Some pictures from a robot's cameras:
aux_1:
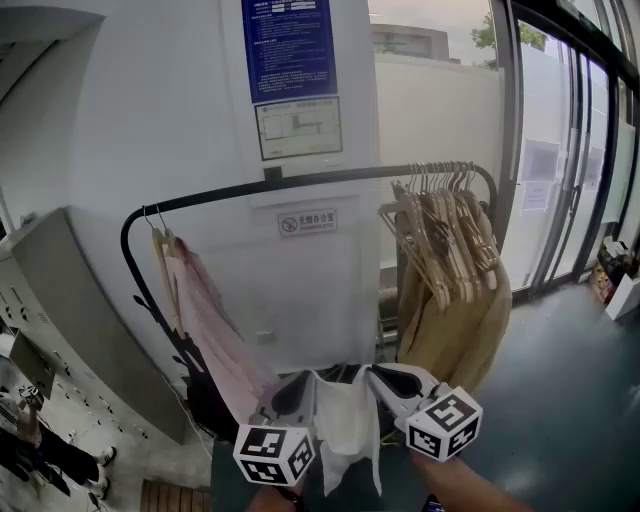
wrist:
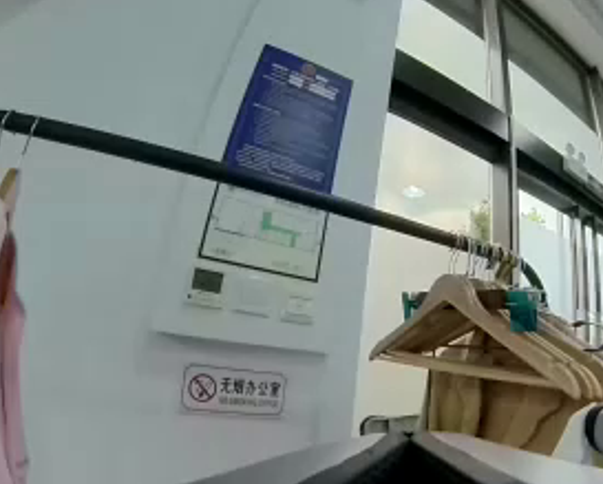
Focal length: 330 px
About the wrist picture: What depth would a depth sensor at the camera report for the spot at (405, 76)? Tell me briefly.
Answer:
That's 148.2 cm.
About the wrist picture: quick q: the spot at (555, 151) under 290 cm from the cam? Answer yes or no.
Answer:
Yes
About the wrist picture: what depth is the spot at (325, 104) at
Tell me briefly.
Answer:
99.6 cm from the camera.
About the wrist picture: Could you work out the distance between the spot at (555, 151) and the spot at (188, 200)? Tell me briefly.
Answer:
223.1 cm or so.
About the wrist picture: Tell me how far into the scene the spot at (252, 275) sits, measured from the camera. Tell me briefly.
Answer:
About 82.4 cm from the camera.
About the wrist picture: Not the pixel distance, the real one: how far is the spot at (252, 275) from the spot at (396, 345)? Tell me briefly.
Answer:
The distance is about 38.5 cm.
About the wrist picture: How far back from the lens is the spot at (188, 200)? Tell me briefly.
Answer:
About 82.4 cm from the camera.
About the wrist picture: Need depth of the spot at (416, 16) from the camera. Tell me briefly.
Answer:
Maybe 186.4 cm.
